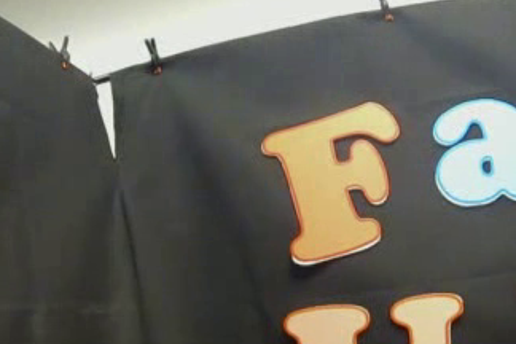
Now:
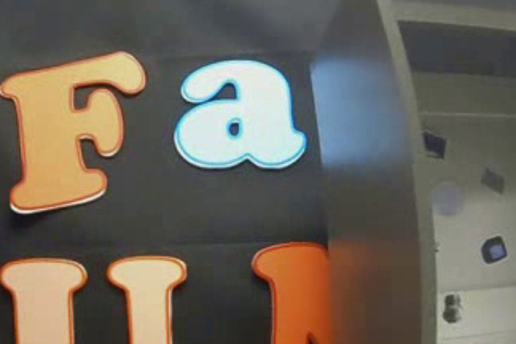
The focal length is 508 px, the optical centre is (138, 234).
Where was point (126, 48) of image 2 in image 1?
[373, 98]
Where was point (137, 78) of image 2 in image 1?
[391, 127]
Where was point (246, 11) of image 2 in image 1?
[470, 51]
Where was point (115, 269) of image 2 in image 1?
[397, 310]
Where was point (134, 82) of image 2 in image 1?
[388, 130]
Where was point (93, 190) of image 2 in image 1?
[369, 237]
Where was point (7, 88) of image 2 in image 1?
[268, 146]
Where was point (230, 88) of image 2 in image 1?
[475, 128]
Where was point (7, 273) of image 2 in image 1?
[292, 321]
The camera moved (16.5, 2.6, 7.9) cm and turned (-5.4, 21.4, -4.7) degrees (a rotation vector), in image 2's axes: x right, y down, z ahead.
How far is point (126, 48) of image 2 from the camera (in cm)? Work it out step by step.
In image 1: (373, 98)
Lens distortion: too large to triangulate
Depth ≈ 93.7 cm
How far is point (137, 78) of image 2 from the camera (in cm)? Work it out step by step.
In image 1: (391, 127)
Lens distortion: too large to triangulate
Depth ≈ 92.5 cm
